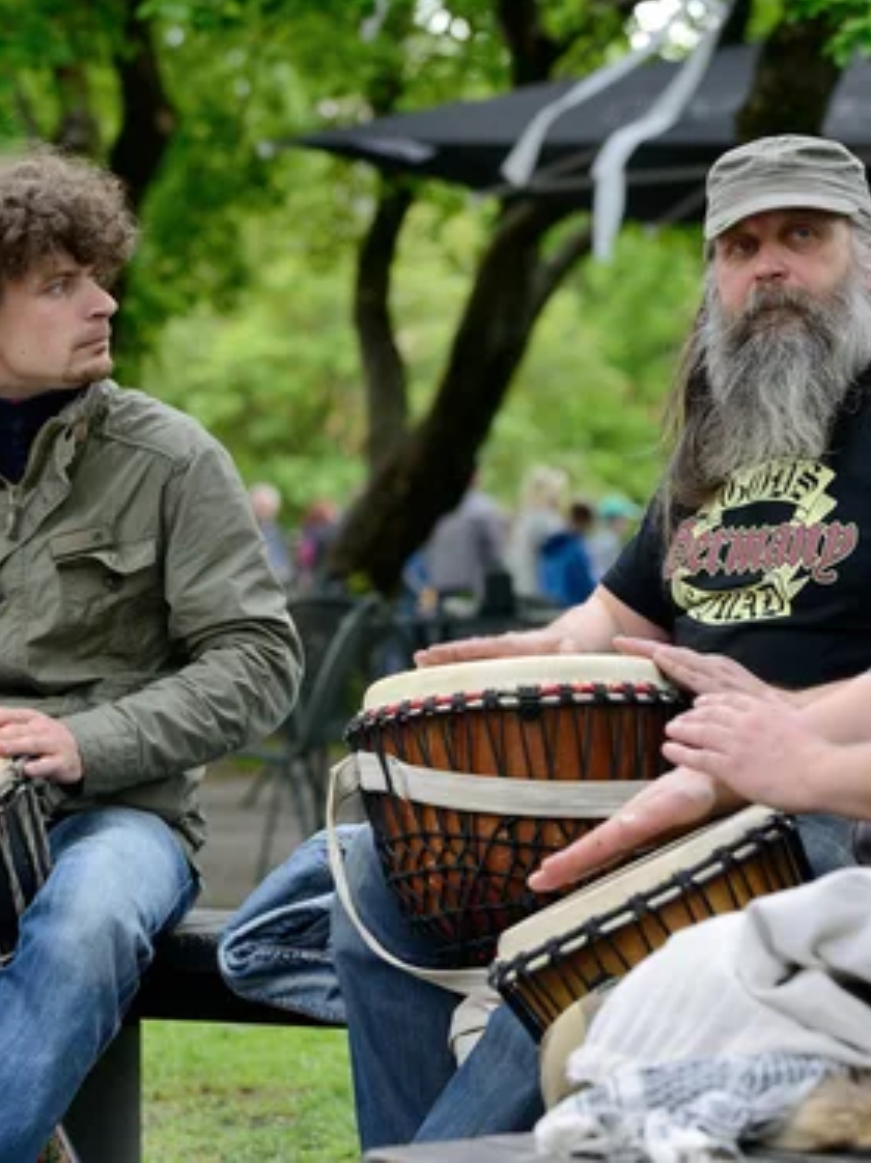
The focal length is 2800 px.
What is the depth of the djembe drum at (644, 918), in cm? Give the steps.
Edge pixels: (501, 996), (794, 821)
Real size ≈ 40.7 cm
Apparent size = √((794 - 501)² + (996 - 821)²) = 341 px
Depth = focal length · real size / apparent size = 2800 · 40.7 / 341 = 334.2 cm
